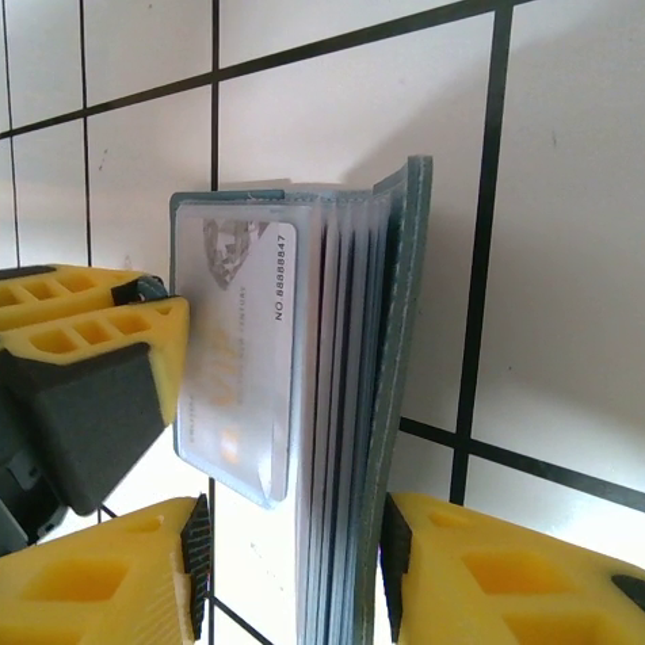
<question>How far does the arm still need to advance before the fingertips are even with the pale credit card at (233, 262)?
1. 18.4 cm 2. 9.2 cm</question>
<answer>2. 9.2 cm</answer>
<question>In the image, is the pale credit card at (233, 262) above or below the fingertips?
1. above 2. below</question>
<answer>1. above</answer>
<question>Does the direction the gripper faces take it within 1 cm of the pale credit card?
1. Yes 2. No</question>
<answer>2. No</answer>
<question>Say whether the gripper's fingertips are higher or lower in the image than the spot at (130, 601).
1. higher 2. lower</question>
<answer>1. higher</answer>
